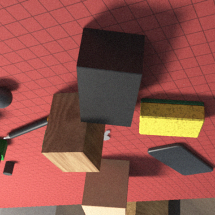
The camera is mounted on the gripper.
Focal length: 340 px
[request] Is the ball located at (1, 97) positioned less than 25 inches from the arm's fingertips?
[reply] Yes.
[request] Are the gripper fingertips closer than 5 inches to the box located at (109, 75)?
[reply] No.
[request] Relative to my gripper, is the sponge located at (171, 117) on the left or the right?
[reply] Right.
[request] For alignment with the block located at (72, 137), is a left correction of the hand required?
[reply] Yes.
[request] How much further along its pointing direction must the tool tip go to reach the level of the sponge located at (171, 117)?
[reply] 10.1 inches.
